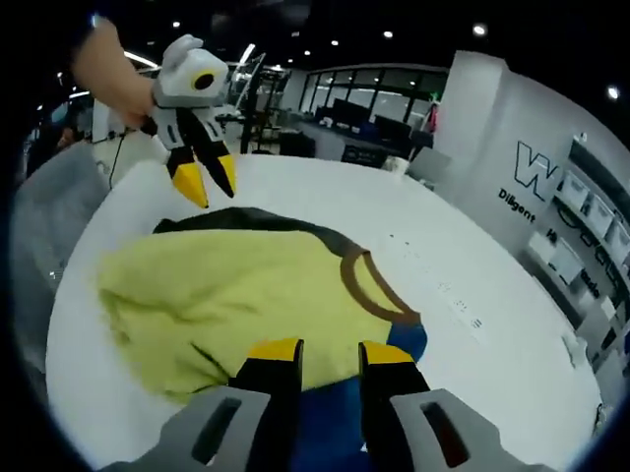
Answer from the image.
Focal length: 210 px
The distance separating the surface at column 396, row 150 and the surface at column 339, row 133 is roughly 0.74 metres.
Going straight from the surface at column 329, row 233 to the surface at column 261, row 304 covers 0.17 metres.
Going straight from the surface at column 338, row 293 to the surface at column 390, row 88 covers 4.55 metres.
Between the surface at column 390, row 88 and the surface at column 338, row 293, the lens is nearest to the surface at column 338, row 293.
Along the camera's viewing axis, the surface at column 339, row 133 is 2.07 metres out.
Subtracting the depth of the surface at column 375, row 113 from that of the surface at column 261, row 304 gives -3.46 metres.
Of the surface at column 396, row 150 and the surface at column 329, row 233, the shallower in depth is the surface at column 329, row 233.
